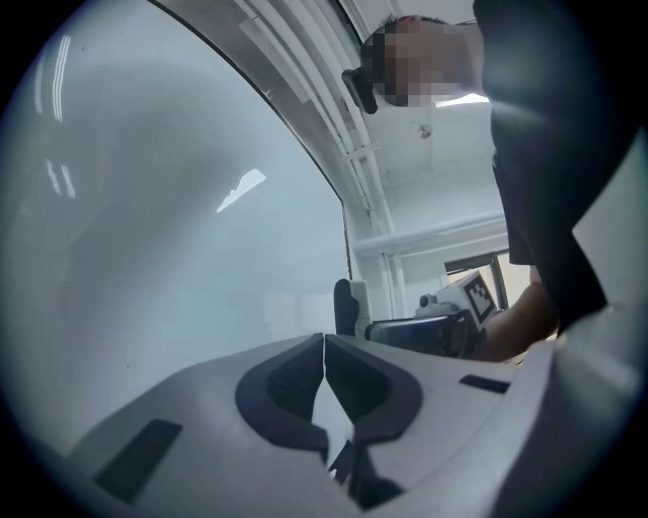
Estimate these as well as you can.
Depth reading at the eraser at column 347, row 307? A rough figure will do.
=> roughly 0.16 m
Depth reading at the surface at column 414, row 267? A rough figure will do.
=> roughly 2.01 m
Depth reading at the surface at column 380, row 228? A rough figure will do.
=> roughly 2.14 m
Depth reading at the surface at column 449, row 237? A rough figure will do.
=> roughly 1.63 m
